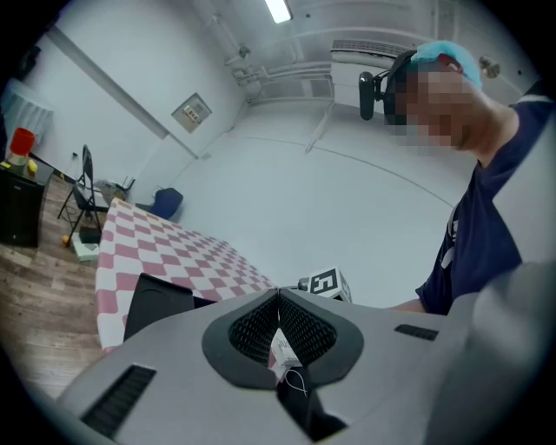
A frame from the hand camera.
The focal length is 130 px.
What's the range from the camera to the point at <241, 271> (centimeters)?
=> 83.3 cm.
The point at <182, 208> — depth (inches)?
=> 71.1 in.
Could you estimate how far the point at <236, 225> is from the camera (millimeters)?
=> 1313 mm.
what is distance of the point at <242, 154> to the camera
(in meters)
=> 1.689 m.
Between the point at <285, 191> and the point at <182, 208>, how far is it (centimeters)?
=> 168.5 cm.
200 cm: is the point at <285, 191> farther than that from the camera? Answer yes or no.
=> No.
